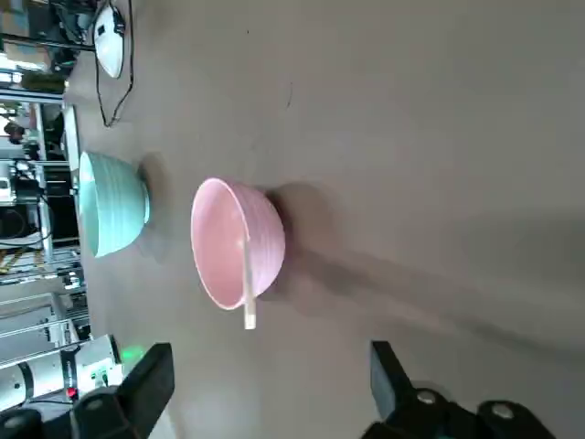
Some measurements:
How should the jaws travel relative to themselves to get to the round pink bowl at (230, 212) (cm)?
Estimate: 5.7 cm left, 3.9 cm up and 21.4 cm forward.
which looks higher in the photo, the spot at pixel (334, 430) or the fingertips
In the photo, the fingertips appear higher than the spot at pixel (334, 430).
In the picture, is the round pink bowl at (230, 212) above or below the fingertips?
In the picture, the round pink bowl at (230, 212) is above the fingertips.
